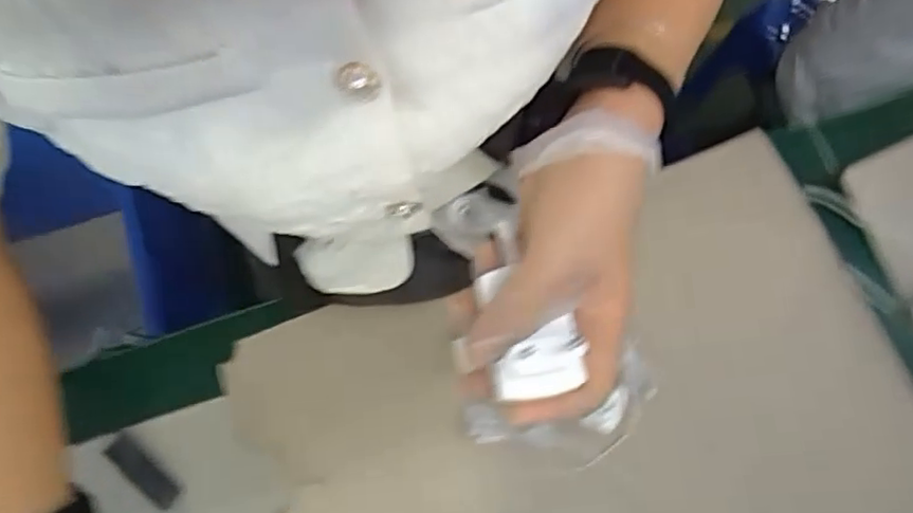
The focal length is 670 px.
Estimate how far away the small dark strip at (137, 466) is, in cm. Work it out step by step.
Edge pixels: (111, 439), (175, 504)
Real size ≈ 7.4 cm
Apparent size = sqrt((175 - 111)^2 + (504 - 439)^2) = 91 px
Distance = focal length * real size / apparent size = 670 * 7.4 / 91 = 54.5 cm
